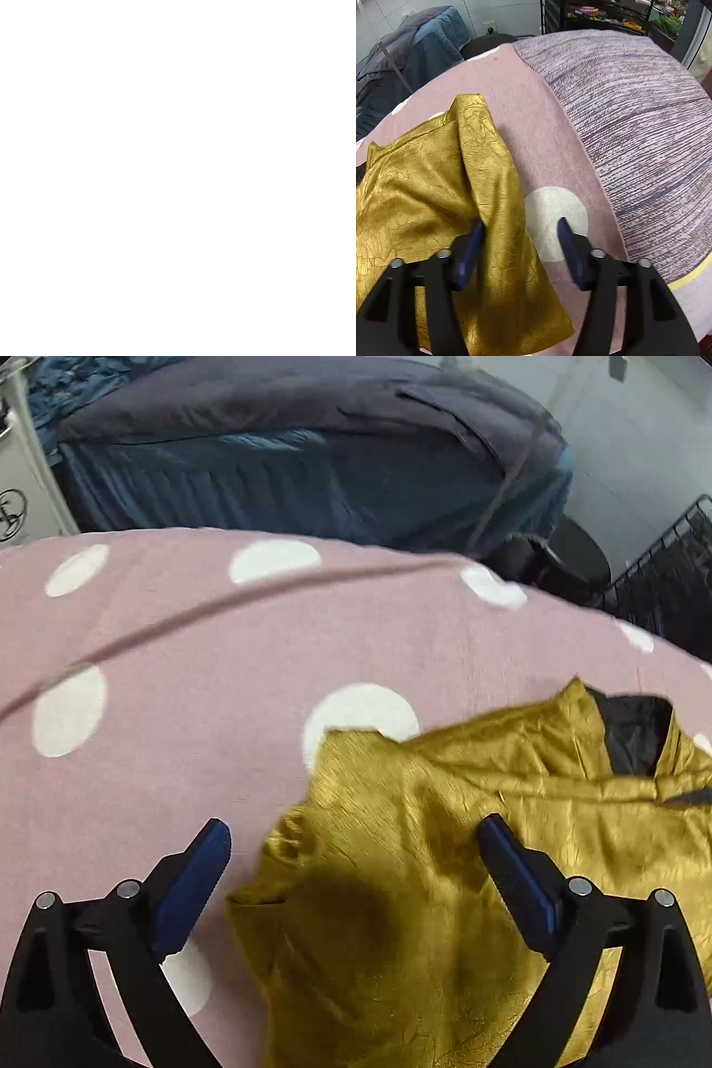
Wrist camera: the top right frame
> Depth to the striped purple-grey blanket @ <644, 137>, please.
~0.145 m
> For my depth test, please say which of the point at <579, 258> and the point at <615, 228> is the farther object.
the point at <615, 228>
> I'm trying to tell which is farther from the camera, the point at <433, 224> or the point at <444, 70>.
the point at <444, 70>
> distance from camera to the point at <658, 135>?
~0.141 m
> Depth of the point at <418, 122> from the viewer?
~0.227 m
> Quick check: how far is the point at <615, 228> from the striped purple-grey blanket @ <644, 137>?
~0.097 m
